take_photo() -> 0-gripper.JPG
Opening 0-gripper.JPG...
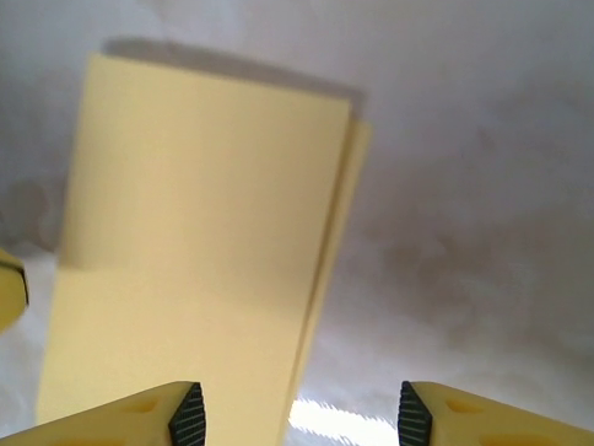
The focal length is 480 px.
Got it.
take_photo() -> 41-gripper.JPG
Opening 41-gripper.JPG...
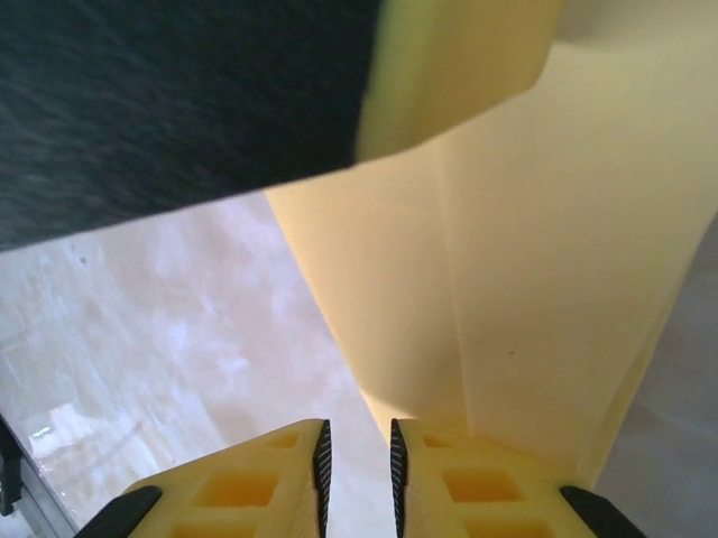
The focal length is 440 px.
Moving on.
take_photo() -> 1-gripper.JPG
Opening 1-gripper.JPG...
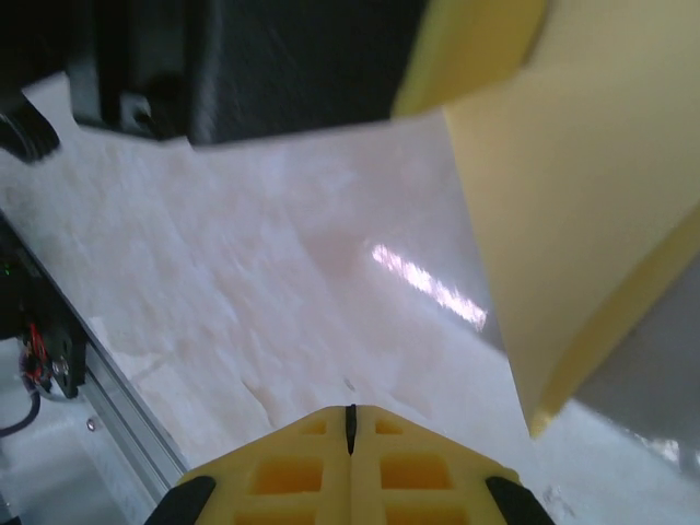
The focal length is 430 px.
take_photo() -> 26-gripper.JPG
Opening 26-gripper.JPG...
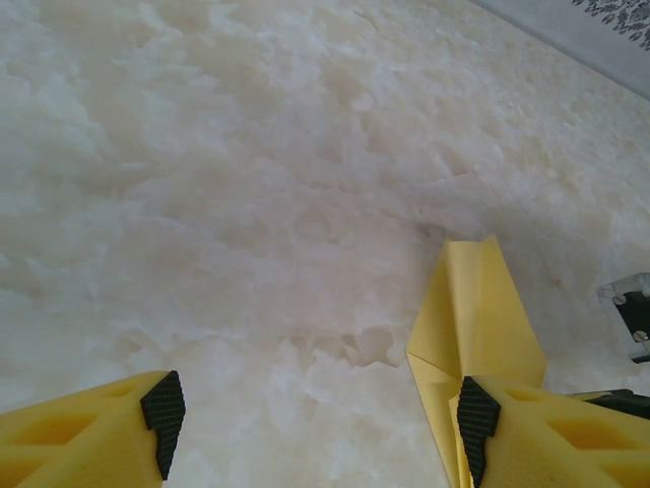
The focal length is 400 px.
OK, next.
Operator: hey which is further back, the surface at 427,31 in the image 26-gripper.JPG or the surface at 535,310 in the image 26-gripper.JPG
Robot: The surface at 427,31 in the image 26-gripper.JPG
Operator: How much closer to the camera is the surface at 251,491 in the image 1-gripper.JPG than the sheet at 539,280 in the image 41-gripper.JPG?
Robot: 2.0 centimeters
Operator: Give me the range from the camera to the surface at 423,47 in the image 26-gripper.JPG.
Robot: Approximately 40.8 centimeters
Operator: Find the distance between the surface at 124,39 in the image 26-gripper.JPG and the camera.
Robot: Approximately 26.9 centimeters
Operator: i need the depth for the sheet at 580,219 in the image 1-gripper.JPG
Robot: Approximately 9.3 centimeters
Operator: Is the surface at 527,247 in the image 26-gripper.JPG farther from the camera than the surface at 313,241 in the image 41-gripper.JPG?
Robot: Yes
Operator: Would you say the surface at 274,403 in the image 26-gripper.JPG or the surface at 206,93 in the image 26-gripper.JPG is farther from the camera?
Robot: The surface at 206,93 in the image 26-gripper.JPG
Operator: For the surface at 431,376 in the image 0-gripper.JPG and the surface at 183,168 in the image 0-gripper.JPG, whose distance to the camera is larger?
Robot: The surface at 183,168 in the image 0-gripper.JPG
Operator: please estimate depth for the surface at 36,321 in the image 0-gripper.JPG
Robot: Approximately 18.9 centimeters
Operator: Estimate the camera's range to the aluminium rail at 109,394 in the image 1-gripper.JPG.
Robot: Approximately 29.8 centimeters
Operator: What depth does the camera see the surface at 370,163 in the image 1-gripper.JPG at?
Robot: Approximately 12.5 centimeters
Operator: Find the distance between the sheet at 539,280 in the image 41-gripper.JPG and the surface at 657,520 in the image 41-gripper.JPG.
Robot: Approximately 4.7 centimeters
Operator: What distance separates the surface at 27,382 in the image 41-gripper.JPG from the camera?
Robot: Approximately 26.3 centimeters
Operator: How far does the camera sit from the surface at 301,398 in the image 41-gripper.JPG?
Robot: Approximately 12.6 centimeters
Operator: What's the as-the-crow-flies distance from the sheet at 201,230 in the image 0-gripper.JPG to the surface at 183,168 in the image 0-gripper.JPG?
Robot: Approximately 2.0 centimeters
